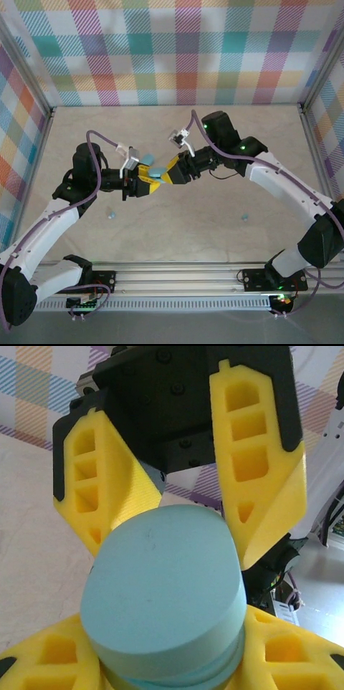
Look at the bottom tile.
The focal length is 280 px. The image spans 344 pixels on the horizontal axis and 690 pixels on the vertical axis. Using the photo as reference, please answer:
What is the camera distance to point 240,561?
0.084 meters

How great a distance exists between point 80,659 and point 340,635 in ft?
1.979

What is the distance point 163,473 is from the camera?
164 millimetres

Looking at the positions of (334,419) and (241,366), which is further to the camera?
(334,419)

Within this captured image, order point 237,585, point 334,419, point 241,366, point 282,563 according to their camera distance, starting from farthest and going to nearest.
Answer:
point 282,563 → point 334,419 → point 241,366 → point 237,585

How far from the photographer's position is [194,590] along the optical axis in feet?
0.211

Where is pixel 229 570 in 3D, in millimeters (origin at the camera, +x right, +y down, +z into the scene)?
(14, 13, 68)

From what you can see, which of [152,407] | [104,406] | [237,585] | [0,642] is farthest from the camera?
[0,642]

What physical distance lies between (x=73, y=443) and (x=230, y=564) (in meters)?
0.080

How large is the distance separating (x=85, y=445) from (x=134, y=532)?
0.051m

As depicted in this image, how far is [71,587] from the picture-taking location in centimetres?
41.6

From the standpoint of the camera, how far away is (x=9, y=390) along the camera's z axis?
0.721 meters

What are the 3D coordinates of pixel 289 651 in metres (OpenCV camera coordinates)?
(0.029, 0.033, 0.069)

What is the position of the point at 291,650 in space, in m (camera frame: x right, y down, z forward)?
(0.029, 0.032, 0.068)

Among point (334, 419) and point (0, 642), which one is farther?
point (334, 419)

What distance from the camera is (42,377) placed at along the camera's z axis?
2.282ft

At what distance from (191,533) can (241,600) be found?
24 millimetres

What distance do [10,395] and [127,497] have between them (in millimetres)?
799

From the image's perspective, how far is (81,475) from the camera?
0.112m

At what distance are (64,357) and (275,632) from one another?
780mm

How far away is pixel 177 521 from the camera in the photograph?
8.6cm

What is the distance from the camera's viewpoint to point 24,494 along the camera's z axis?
21.57 inches

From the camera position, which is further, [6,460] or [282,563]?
[6,460]
